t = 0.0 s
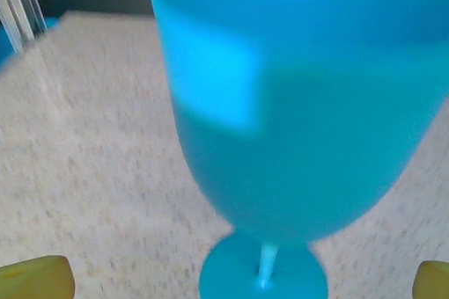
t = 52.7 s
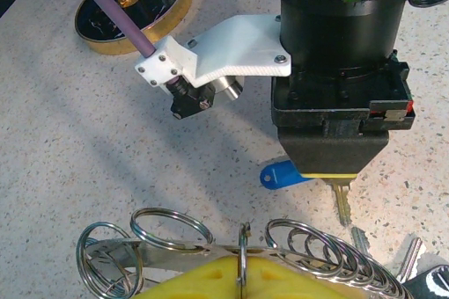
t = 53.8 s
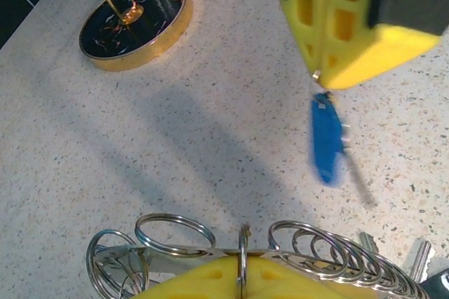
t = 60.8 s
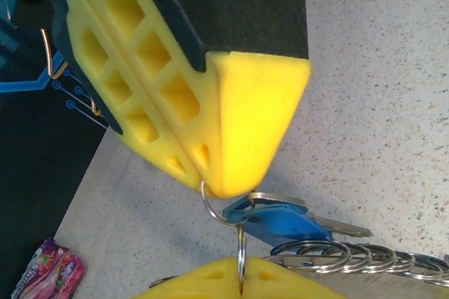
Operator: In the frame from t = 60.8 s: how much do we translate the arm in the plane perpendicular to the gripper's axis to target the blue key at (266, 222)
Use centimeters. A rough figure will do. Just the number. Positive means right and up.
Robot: 1, 1
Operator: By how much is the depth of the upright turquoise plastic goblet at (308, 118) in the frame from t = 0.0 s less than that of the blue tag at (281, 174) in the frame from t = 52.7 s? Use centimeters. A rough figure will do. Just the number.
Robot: 19
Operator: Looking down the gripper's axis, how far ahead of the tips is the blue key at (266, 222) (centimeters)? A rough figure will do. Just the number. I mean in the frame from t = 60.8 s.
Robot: 1
